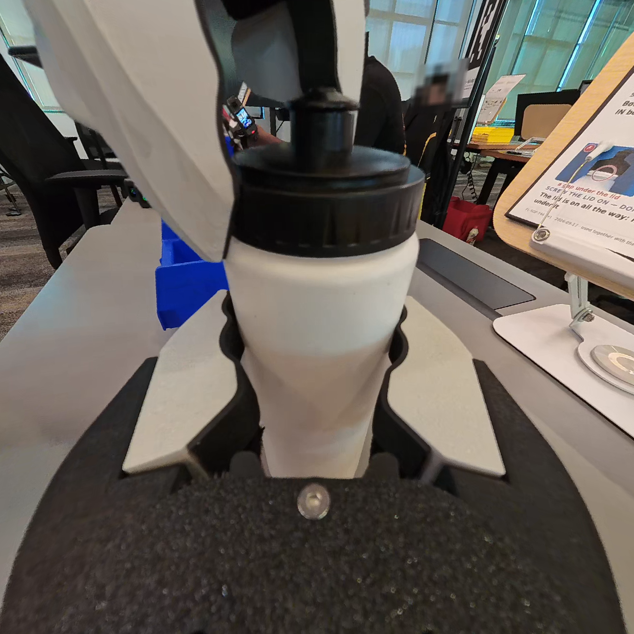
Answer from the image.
The distance from the camera to the instruction board located at 583,171 is twenty-four centimetres.
The distance between the camera and the grey table located at 86,308 comes out to thirty-five centimetres.
In this image, the depth of the white bottle located at 319,308 is roughly eight centimetres.
